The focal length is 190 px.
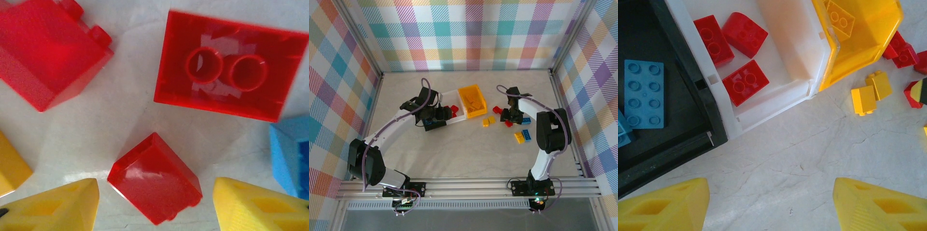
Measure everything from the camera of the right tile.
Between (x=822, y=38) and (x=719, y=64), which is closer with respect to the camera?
(x=822, y=38)

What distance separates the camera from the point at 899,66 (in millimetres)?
328

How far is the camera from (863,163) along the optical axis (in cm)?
30.3

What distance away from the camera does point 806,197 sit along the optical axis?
26.3 centimetres

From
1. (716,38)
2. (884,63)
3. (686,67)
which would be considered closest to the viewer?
(686,67)

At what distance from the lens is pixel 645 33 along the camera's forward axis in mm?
192

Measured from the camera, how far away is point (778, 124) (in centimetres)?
24.9

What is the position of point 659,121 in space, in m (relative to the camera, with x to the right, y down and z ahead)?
(-0.104, 0.005, 0.177)

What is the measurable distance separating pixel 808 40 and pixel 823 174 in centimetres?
18.5

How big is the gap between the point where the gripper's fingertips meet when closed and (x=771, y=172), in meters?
0.156

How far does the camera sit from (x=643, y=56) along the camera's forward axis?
191mm

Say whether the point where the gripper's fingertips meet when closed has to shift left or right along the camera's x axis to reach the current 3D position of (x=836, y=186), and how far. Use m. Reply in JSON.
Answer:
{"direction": "right", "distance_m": 0.031}

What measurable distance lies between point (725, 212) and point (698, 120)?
114 millimetres

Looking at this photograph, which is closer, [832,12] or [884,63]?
[832,12]

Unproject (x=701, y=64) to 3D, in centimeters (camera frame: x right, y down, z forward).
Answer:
(-5.0, -3.9, 14.1)

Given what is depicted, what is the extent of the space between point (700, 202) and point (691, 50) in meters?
0.106

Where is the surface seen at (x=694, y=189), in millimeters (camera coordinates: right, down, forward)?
(-31, 30, 76)

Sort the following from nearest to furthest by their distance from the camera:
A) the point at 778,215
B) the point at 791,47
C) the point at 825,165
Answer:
the point at 791,47 < the point at 778,215 < the point at 825,165

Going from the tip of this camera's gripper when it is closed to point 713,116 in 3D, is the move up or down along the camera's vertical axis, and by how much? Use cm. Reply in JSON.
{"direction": "up", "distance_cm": 3.5}

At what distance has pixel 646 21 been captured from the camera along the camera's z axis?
0.193m

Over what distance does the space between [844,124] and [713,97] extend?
0.216 m

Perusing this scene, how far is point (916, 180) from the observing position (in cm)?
35.0

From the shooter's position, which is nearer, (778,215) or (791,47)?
(791,47)

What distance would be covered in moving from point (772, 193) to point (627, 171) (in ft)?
0.525

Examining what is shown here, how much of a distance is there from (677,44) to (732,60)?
91mm

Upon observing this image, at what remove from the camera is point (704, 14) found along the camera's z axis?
0.697ft

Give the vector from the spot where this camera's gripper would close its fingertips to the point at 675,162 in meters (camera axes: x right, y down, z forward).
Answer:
(-0.088, 0.008, 0.081)
